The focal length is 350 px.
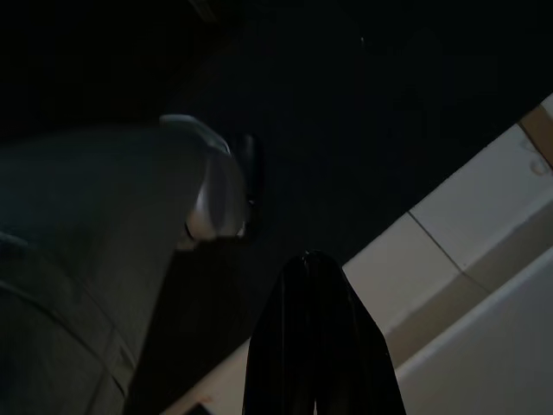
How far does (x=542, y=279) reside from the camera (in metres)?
0.516

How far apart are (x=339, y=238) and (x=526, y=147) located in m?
0.358

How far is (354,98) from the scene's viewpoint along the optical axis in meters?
0.587

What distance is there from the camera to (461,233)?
614mm

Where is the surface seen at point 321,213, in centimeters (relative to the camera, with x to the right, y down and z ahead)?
(8.0, 1.6, 63.0)

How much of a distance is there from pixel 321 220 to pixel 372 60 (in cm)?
28.7

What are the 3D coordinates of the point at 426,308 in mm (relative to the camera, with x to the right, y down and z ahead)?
(278, 195, 646)

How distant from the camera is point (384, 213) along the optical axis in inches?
25.04

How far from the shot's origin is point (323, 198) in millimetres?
625

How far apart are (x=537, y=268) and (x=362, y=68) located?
412 millimetres

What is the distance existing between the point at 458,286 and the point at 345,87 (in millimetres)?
408

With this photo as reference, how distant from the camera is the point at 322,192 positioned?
0.622 meters

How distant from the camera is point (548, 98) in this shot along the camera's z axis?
22.71 inches

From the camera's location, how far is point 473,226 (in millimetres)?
611

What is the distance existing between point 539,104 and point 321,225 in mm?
427

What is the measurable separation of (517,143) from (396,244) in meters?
0.268

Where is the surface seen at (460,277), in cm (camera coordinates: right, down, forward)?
(33.5, 13.5, 63.1)

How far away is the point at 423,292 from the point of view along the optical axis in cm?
65.0
